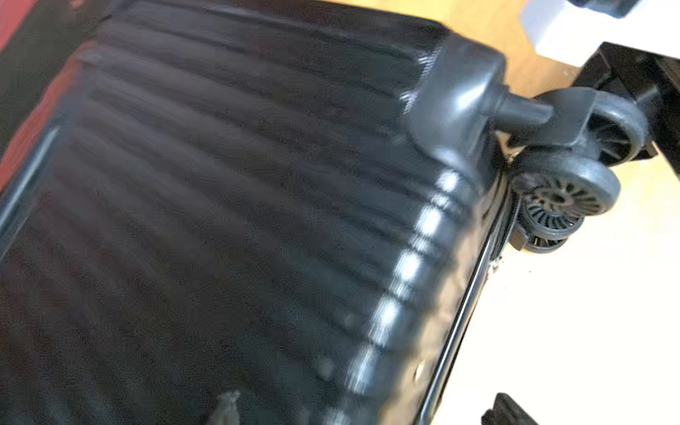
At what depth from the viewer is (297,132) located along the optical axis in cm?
14.6

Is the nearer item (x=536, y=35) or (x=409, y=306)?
(x=409, y=306)

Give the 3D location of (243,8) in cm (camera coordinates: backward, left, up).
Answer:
(-18.6, 5.6, 11.0)

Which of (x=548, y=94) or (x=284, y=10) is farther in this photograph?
(x=284, y=10)

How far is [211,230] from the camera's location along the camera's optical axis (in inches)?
5.84

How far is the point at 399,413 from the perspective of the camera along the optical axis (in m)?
0.126

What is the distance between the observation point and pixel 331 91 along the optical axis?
0.476 ft

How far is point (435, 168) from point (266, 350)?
0.098 meters

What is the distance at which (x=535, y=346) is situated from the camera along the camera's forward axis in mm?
270

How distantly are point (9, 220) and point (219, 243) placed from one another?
0.643 ft

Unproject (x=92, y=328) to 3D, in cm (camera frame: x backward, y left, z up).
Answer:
(-16.1, 12.8, -5.7)

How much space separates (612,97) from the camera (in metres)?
0.132

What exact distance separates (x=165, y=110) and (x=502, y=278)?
30.8 cm

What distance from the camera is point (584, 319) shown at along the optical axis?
0.866 feet

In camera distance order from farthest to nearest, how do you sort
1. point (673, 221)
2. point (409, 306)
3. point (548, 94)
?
point (673, 221), point (548, 94), point (409, 306)

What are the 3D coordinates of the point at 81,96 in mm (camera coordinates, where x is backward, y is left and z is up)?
(-238, 191, 79)

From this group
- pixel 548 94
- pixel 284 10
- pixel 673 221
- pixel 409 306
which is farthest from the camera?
pixel 673 221

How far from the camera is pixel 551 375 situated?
10.22 inches

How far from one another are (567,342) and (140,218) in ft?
1.123

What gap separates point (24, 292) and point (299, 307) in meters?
0.188

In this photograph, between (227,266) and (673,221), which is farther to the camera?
(673,221)

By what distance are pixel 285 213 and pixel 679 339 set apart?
33.5 cm

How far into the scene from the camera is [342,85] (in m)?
0.144
